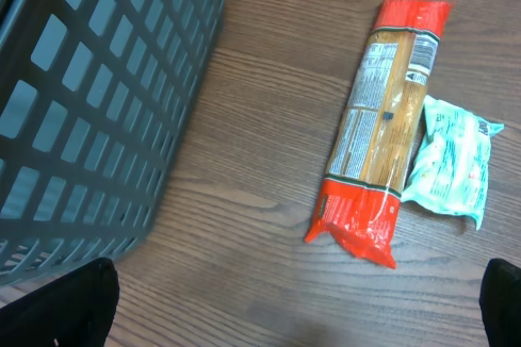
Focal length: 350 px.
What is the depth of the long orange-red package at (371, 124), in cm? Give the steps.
Real size ≈ 7.6 cm
Opposite edges: (342, 118), (415, 134)
Size in the image = √((415 − 342)² + (134 − 118)²) = 75 px
Distance from the camera = focal length × real size ÷ size in the image = 350 × 7.6 ÷ 75 = 35.5 cm
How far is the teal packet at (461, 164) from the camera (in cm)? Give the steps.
Real size ≈ 6.6 cm
Opposite edges: (418, 154), (487, 171)
Size in the image = √((487 − 418)² + (171 − 154)²) = 71 px
Distance from the camera = focal length × real size ÷ size in the image = 350 × 6.6 ÷ 71 = 32.5 cm
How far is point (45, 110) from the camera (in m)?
0.166
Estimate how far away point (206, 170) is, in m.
0.385
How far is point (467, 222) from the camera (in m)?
0.352
